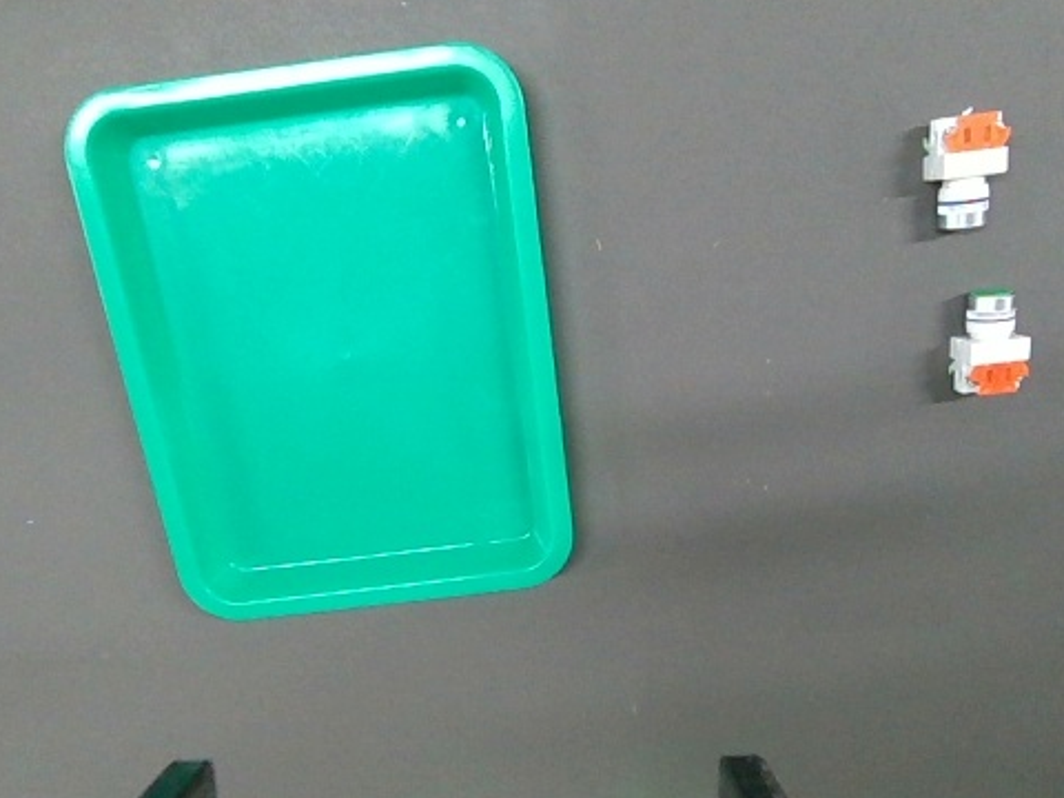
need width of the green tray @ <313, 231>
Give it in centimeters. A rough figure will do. 26 cm
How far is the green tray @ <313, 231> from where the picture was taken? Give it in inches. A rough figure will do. 21 in
